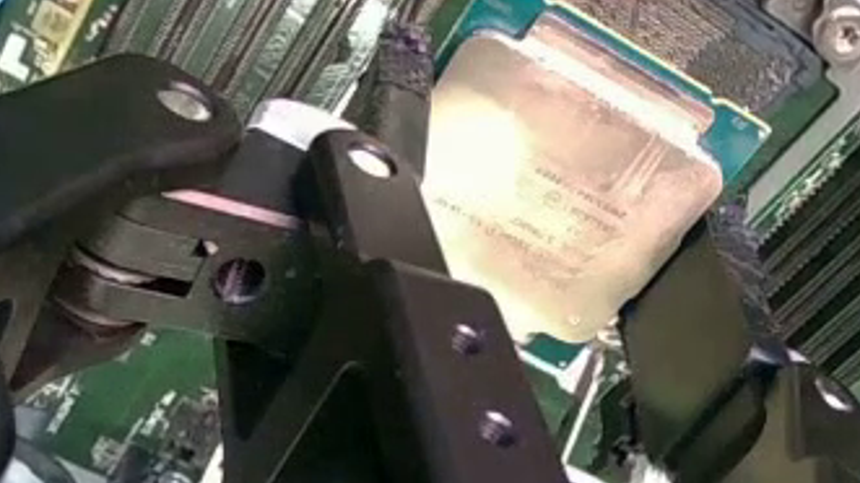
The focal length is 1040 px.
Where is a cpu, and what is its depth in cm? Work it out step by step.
Location: (570, 177)
Endpoints: (432, 99), (671, 251)
Size in pixels = √((671 − 432)² + (251 − 99)²) = 283 px
Actual size ≈ 4.2 cm
Distance from the camera = focal length × actual size ÷ size in pixels = 1040 × 4.2 ÷ 283 = 15.4 cm
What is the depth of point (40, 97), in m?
0.09
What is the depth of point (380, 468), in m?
0.08
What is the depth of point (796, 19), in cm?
16.8
